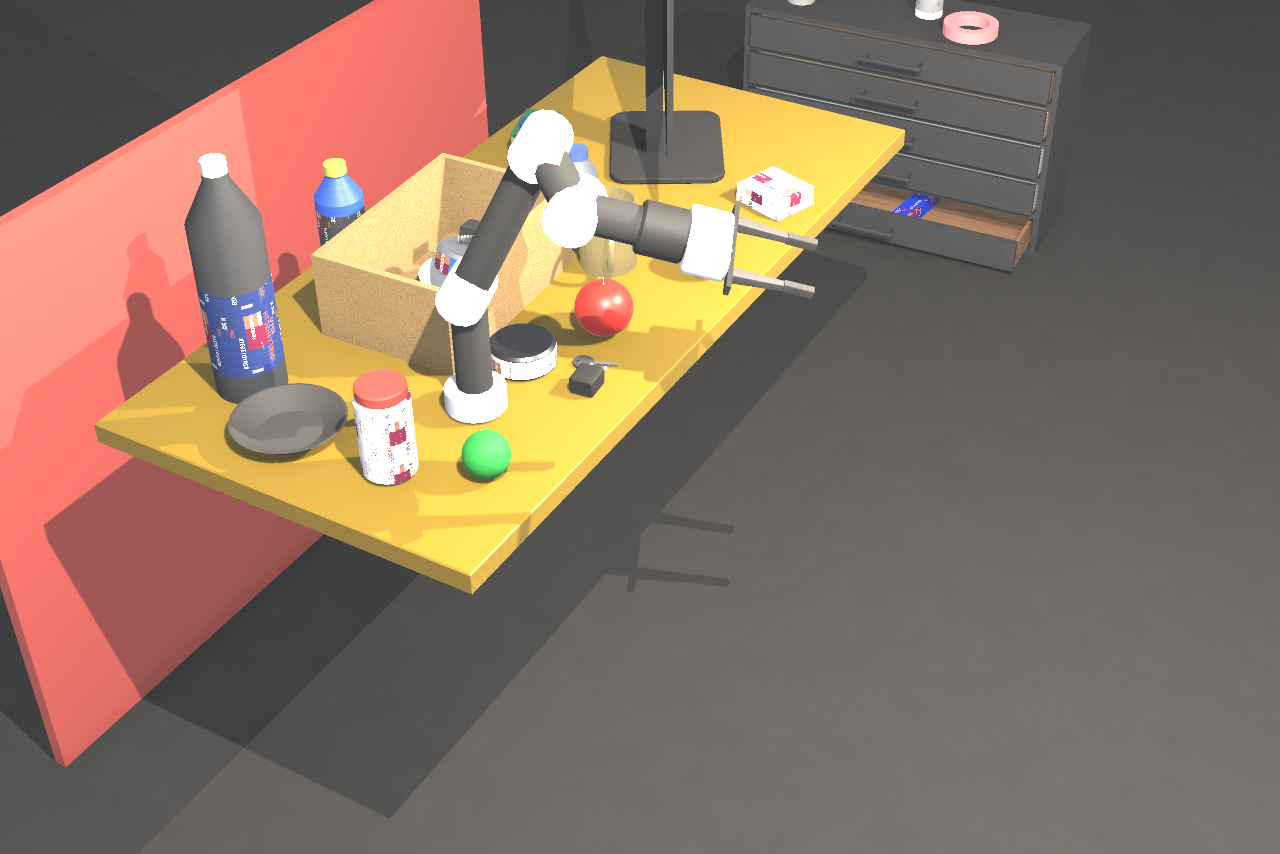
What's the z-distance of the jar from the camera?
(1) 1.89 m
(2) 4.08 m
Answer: 1
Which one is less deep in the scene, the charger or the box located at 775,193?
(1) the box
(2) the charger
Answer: 2
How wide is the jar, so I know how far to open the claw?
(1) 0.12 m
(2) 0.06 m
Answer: 2
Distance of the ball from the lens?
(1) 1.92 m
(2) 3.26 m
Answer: 1
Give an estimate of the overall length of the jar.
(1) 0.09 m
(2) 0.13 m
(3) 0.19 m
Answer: 2
